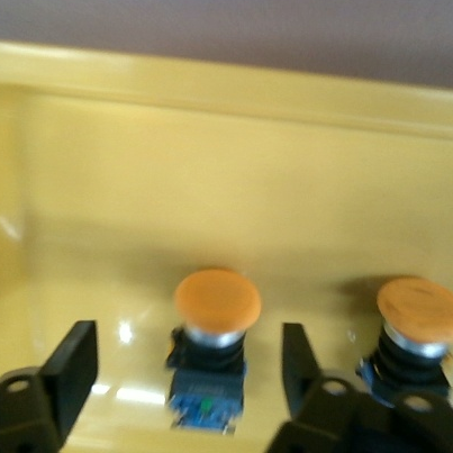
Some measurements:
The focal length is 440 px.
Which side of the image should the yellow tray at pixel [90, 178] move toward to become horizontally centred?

right

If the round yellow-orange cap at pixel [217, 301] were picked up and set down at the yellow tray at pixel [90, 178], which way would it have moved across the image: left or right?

left

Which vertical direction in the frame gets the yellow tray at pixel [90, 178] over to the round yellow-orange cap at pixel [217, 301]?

down

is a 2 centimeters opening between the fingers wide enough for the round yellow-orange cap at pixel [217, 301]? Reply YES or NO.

NO.

